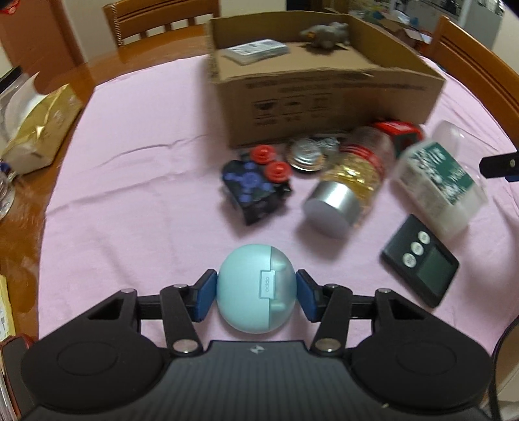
**Splitting the image down the middle, would the right piece hold less or more of the black timer than the left piece?
Options: less | more**
more

**Reading the photo left to right like a line of English text, do you come to the black timer before or after the photo's centre?
Options: after | before**
after

